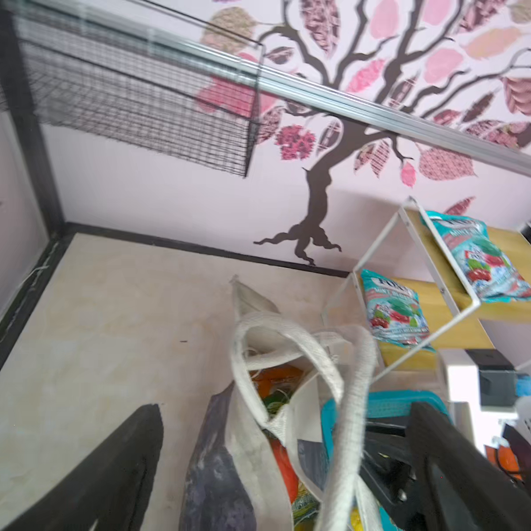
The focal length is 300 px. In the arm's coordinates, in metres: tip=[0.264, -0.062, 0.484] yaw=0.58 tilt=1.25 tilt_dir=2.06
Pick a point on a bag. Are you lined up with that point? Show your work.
Bag: pixel (234, 494)
Where the gripper would land if lowered straight down: below the image
Offset right in the image ≈ 0.031 m
Offset up in the image ≈ 0.019 m
Image right, in the arm's axes = (cos(yaw), sin(yaw)) = (cos(0.58), sin(0.58)) = (0.836, 0.548)
Image up, in the arm's axes = (-sin(yaw), cos(yaw)) = (-0.548, 0.836)
Move = offset right × image right + offset up × image up = 0.031 × (0.836, 0.548) + 0.019 × (-0.548, 0.836) = (0.016, 0.033) m
New position = tip + move = (0.264, -0.062) + (0.016, 0.033) = (0.280, -0.029) m
Distance to move = √(0.016² + 0.033²) = 0.037 m
Lined up (within 0.02 m)? 0.037 ≥ 0.02, so no
